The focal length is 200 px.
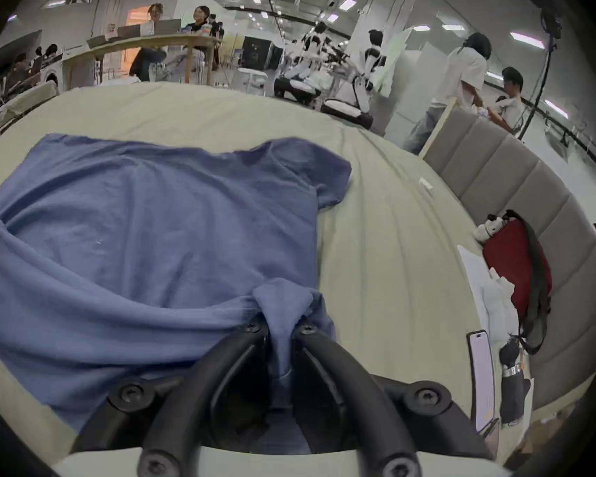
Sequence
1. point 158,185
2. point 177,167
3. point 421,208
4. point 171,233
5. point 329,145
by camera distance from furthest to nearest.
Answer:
point 329,145 > point 421,208 > point 177,167 > point 158,185 > point 171,233

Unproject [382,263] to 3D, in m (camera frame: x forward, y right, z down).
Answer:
(0.218, 0.099, 0.029)

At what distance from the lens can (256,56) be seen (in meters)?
4.757

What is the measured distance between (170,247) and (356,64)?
2.658 m

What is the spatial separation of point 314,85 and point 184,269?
388.8 centimetres

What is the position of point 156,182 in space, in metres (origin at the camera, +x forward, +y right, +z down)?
(0.156, -0.139, -0.055)

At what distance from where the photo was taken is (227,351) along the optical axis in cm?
7.1

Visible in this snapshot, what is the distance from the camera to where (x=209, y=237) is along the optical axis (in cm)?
14.2

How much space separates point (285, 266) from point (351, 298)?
7.4 cm

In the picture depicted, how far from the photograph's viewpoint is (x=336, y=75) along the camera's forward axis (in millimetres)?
2525

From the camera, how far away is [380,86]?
2.258 meters

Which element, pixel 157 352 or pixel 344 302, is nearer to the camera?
pixel 157 352

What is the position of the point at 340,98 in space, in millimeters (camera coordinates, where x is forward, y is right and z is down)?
(2784, 774, -2372)

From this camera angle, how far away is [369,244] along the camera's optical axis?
0.759ft

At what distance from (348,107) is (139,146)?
2.642 m

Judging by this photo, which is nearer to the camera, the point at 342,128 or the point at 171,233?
the point at 171,233

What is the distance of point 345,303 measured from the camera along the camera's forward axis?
16.8cm

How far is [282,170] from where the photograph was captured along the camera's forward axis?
22.7 cm

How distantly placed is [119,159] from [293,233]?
0.800ft

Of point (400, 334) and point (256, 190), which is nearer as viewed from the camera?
point (400, 334)

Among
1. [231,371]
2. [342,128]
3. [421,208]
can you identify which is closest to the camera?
[231,371]

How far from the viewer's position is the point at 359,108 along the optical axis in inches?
86.78

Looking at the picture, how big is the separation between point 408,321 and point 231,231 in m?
0.195
